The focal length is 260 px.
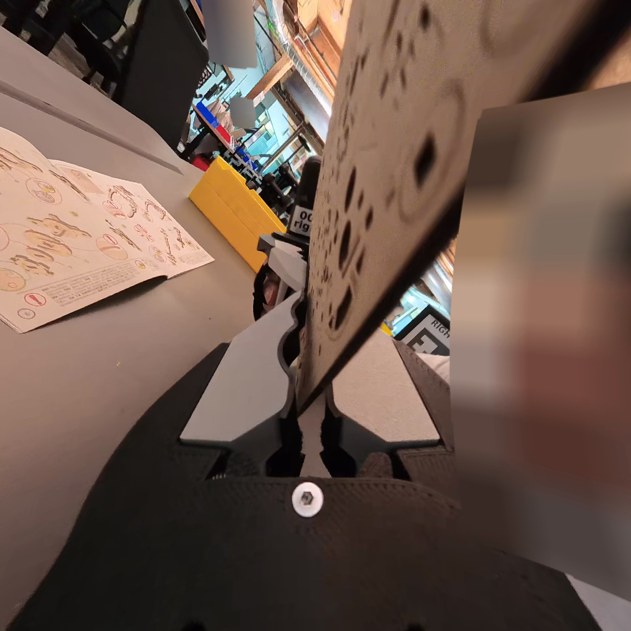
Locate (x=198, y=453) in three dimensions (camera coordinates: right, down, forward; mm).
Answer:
(-27, 32, 62)

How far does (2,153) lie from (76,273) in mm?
99

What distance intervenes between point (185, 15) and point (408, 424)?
1227 millimetres

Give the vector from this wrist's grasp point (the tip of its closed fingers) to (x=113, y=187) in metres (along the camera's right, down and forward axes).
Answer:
(-0.233, -0.134, 0.154)

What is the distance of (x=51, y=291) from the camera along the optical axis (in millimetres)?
155

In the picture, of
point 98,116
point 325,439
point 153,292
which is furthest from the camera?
point 98,116

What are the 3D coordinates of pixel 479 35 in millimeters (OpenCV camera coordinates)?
(20, -34, 33)

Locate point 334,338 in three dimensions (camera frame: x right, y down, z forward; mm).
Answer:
(5, 6, 67)

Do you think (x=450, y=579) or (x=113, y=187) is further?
(x=113, y=187)

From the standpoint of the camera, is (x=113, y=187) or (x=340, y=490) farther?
(x=113, y=187)

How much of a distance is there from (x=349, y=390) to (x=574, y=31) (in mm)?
73

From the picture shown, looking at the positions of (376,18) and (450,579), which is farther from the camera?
(376,18)

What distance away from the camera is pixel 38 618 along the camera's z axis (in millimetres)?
41

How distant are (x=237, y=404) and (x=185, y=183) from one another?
26.30 inches

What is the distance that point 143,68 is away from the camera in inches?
28.58

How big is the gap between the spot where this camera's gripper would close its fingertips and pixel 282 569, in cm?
12.4

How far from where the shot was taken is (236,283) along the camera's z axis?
439mm

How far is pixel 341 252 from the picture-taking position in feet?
0.25

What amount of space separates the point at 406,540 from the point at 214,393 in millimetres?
57

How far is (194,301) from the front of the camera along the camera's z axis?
0.29 m

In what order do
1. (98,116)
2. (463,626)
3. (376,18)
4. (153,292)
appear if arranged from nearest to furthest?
(463,626) → (376,18) → (153,292) → (98,116)

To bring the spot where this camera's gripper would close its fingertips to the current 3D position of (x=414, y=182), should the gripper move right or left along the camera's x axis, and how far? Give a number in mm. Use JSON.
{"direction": "right", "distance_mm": 16}

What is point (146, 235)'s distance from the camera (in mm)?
294

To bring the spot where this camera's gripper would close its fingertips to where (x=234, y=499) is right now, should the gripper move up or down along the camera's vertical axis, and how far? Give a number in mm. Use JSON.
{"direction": "down", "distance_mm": 49}

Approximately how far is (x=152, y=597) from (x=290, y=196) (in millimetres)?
1376

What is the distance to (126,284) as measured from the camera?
200mm

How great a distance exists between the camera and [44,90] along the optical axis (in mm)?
335
